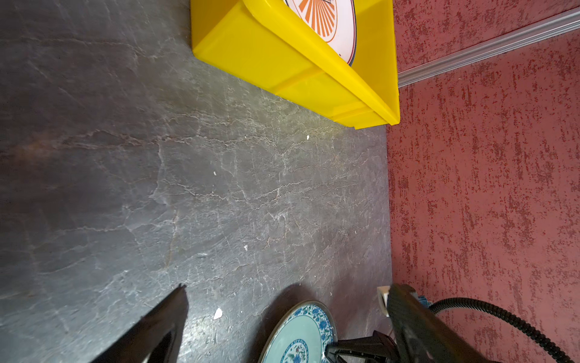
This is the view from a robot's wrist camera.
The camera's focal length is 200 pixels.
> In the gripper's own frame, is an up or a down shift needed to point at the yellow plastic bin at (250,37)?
Up
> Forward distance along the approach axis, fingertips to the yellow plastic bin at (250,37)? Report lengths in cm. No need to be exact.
12 centimetres
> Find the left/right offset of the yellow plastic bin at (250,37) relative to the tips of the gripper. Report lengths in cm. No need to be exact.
Left: 3 centimetres
